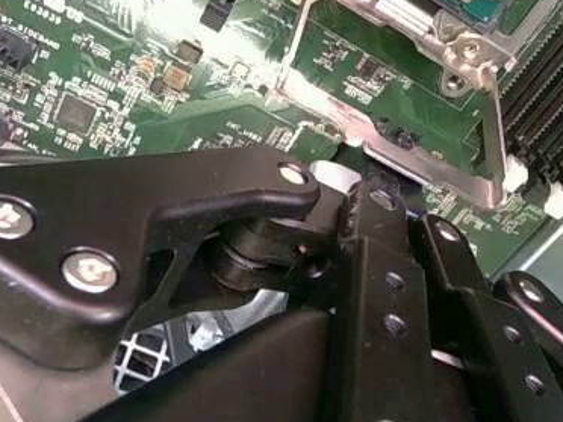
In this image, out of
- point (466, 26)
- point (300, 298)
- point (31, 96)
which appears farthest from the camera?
point (31, 96)

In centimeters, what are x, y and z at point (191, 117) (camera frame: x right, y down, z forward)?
(-2.9, -3.1, 20.1)

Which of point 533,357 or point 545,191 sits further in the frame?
point 545,191

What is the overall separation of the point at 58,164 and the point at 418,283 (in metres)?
0.057

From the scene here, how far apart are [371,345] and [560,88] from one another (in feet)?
0.468

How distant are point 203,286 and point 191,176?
21 millimetres

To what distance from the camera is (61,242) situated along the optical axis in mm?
73

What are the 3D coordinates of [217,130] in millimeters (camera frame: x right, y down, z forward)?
(-21, -27, 204)

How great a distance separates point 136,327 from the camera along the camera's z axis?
3.73 inches

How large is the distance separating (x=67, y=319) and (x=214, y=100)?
0.139 m

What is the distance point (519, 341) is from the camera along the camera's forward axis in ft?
0.304

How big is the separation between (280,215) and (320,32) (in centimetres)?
8.9

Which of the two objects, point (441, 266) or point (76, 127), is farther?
point (76, 127)

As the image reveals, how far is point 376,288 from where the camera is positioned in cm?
8.8

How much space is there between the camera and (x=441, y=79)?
187 millimetres

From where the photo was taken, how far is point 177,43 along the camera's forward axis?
0.188m

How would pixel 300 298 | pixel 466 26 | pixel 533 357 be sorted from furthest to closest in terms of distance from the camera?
pixel 466 26
pixel 300 298
pixel 533 357

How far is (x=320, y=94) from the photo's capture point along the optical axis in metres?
0.190

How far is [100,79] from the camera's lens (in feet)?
0.643

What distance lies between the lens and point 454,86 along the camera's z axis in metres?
0.190

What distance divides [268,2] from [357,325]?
0.415 ft

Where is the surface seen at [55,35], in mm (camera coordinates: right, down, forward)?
(-69, -54, 189)

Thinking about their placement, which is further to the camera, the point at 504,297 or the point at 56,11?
the point at 56,11
